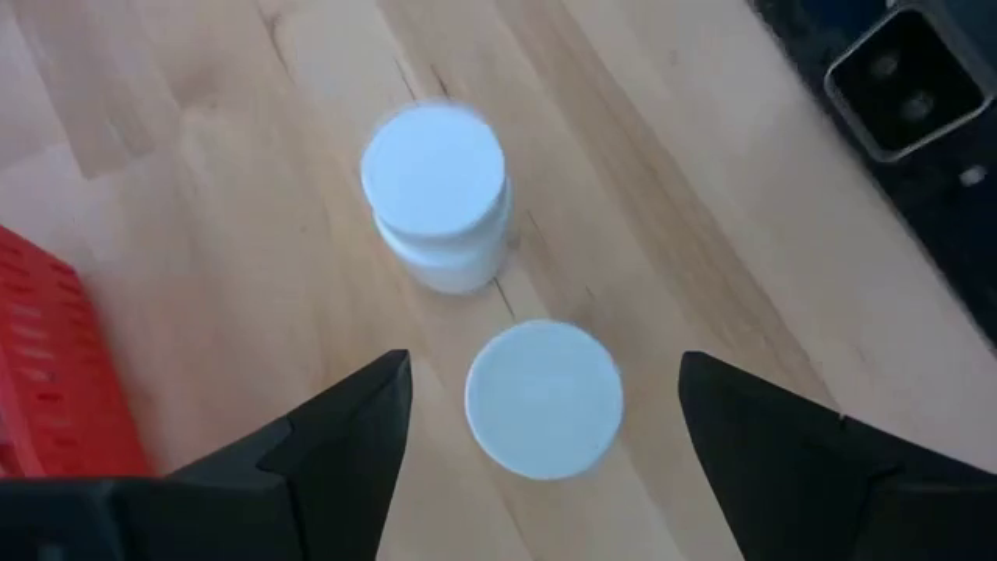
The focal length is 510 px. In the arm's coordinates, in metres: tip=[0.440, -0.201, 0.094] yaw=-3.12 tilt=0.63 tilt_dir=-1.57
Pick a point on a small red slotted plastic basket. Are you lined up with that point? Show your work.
Small red slotted plastic basket: pixel (67, 426)
Spot straight below the gripper: (549, 372)
Offset right in the picture ≈ -0.130 m
Offset up in the picture ≈ -0.011 m
Picture right, in the arm's axes = (cos(yaw), sin(yaw)) = (cos(-3.12), sin(-3.12)) = (-1.000, -0.022)
Picture up, in the arm's axes = (-sin(yaw), cos(yaw)) = (0.022, -1.000)
Move = offset right × picture right + offset up × picture up = -0.130 × (-1.000, -0.022) + (-0.011) × (0.022, -1.000) = (0.130, 0.014) m
Target = tip + move = (0.440, -0.201) + (0.130, 0.014) = (0.570, -0.187) m
Length of the move = √(0.130² + 0.014²) = 0.131 m
Lined up (within 0.02 m)? 0.131 ≥ 0.02, so no
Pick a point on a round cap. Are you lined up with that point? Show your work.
Round cap: pixel (433, 161)
Spot straight below the gripper: (549, 372)
Offset right in the picture ≈ -0.026 m
Offset up in the picture ≈ 0.049 m
Picture right, in the arm's axes = (cos(yaw), sin(yaw)) = (cos(-3.12), sin(-3.12)) = (-1.000, -0.022)
Picture up, in the arm's axes = (-sin(yaw), cos(yaw)) = (0.022, -1.000)
Move = offset right × picture right + offset up × picture up = -0.026 × (-1.000, -0.022) + 0.049 × (0.022, -1.000) = (0.027, -0.048) m
Target = tip + move = (0.440, -0.201) + (0.027, -0.048) = (0.467, -0.249) m
Length of the move = √(0.027² + (-0.048)²) = 0.055 m
Lined up (within 0.02 m)? 0.055 ≥ 0.02, so no
